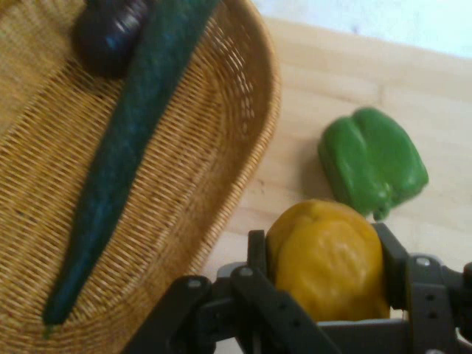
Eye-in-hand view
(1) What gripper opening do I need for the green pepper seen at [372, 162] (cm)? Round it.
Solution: About 7 centimetres
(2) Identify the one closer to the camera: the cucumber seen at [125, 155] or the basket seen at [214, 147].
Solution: The cucumber
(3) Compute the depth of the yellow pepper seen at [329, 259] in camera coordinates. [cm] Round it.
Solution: About 15 centimetres
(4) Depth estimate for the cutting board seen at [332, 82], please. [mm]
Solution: About 402 millimetres
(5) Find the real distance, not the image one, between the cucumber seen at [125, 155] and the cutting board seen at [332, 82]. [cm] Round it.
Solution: About 20 centimetres
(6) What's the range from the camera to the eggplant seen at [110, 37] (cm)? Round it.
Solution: About 37 centimetres
